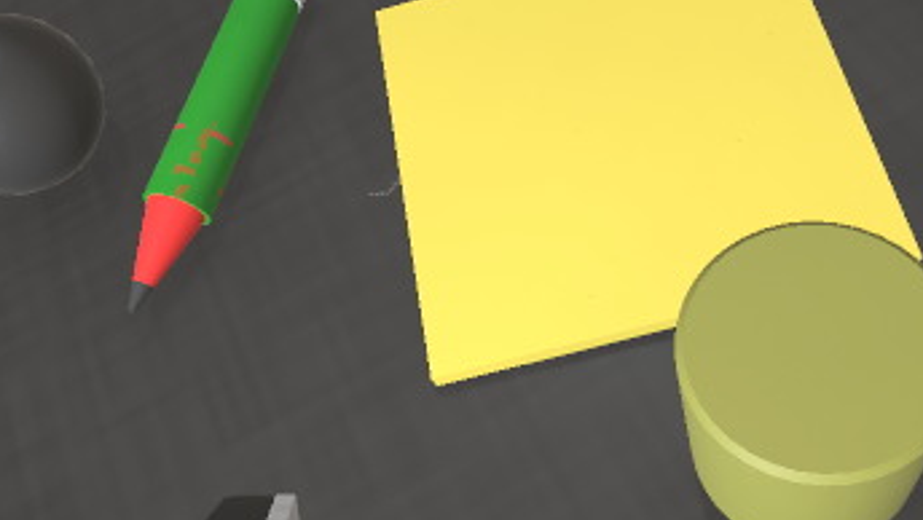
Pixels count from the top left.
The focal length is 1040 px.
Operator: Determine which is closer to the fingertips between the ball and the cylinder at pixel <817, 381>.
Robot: the cylinder
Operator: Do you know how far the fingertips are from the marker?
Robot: 15.5 cm
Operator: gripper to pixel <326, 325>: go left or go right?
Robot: left
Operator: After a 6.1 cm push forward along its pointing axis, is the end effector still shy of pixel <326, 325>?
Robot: yes
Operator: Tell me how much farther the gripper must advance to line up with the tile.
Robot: 11.8 cm
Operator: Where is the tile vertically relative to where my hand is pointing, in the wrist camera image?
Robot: up: 0.6 cm
